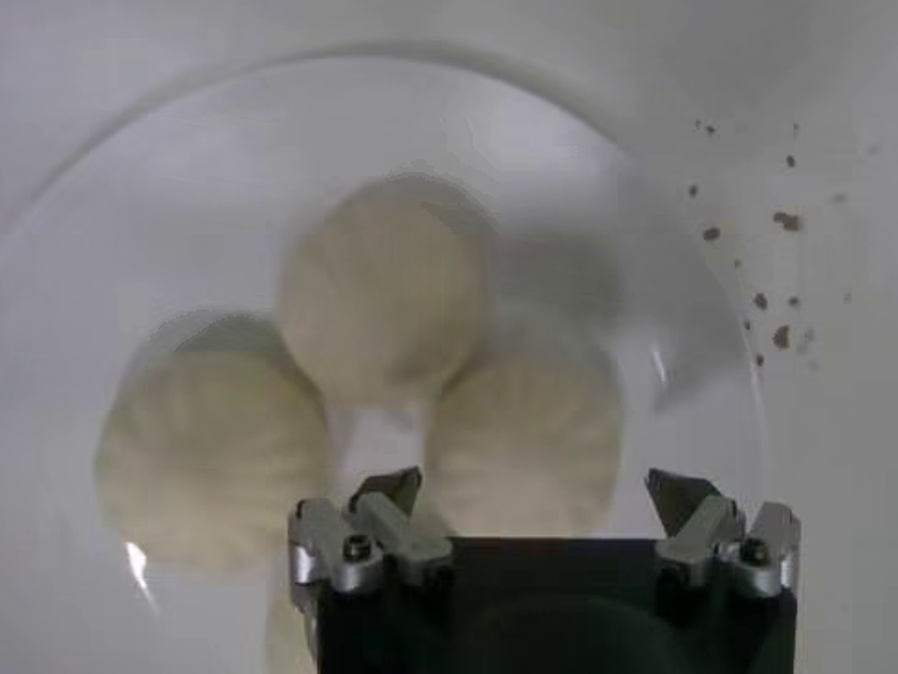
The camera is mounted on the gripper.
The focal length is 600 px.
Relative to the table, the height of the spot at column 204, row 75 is 0.0 cm.
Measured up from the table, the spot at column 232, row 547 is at 4.5 cm.
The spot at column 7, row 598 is 2.4 cm above the table.
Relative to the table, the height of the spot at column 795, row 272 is 0.0 cm.
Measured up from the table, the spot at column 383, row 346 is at 3.7 cm.
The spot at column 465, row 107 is 2.6 cm above the table.
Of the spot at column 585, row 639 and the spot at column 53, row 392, the spot at column 585, row 639 is higher.
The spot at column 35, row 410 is 1.9 cm above the table.
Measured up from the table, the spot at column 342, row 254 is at 3.5 cm.
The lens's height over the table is 26.1 cm.
